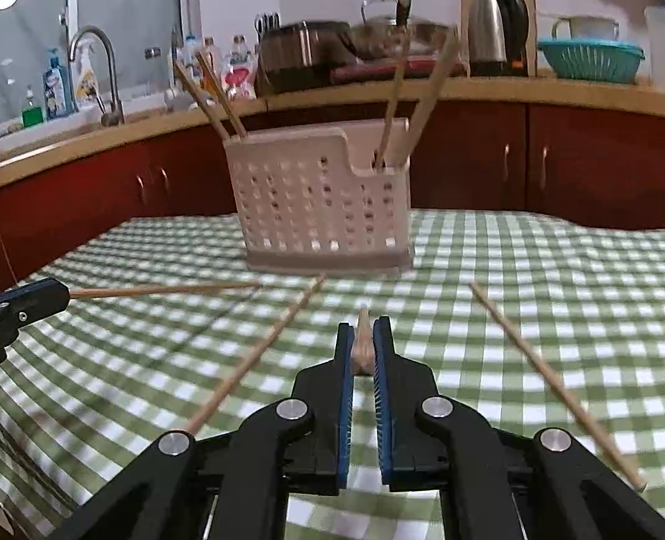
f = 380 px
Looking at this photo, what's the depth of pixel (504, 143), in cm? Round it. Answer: 62 cm.
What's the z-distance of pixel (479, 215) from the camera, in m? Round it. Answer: 0.50 m.
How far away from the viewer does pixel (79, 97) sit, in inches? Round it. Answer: 42 in.
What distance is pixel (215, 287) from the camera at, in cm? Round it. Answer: 38 cm.
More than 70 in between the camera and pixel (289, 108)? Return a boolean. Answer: False
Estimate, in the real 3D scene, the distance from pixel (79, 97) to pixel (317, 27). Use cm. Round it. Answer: 91 cm.
